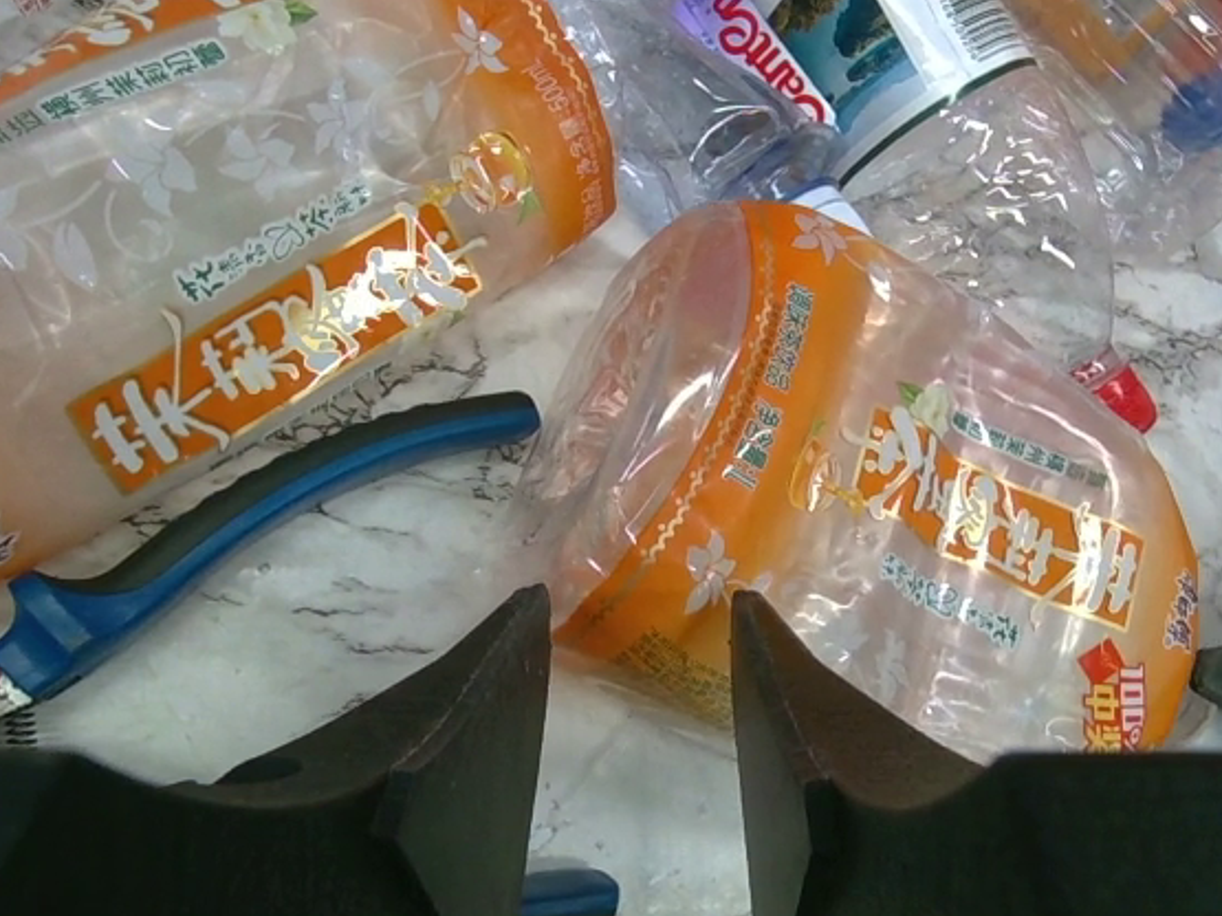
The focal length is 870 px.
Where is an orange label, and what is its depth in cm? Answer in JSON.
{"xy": [179, 408], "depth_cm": 15.1}
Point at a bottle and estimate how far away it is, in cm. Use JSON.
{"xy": [963, 166], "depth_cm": 22.9}
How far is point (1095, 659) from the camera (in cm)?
18.1
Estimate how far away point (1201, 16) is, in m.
0.280
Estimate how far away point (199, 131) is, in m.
0.148
